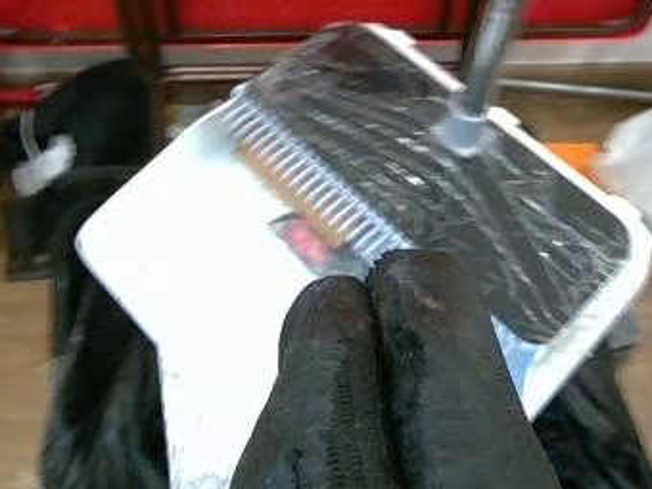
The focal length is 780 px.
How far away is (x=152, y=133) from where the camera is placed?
100.1 cm

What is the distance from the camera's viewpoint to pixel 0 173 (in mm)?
1104

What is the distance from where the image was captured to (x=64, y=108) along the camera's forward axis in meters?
1.077

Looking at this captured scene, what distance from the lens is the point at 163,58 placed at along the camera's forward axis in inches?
39.37

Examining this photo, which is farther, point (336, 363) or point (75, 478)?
point (75, 478)

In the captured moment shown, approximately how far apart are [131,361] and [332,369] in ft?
2.142

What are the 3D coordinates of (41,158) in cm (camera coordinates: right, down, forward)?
(-39.0, -12.0, 106.6)

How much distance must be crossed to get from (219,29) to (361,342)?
37.38 inches

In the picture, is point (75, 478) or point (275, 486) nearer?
point (275, 486)

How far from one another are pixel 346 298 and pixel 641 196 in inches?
39.35

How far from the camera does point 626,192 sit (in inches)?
39.58

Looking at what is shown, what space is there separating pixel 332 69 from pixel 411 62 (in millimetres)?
53

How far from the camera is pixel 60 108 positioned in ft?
3.536

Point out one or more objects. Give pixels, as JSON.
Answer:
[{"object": "dustpan", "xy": [361, 206]}]

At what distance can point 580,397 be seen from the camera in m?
0.693

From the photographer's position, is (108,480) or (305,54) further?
(108,480)

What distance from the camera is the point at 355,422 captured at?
68 mm

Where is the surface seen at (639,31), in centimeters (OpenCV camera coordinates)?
(40.2, -27.3, 97.1)
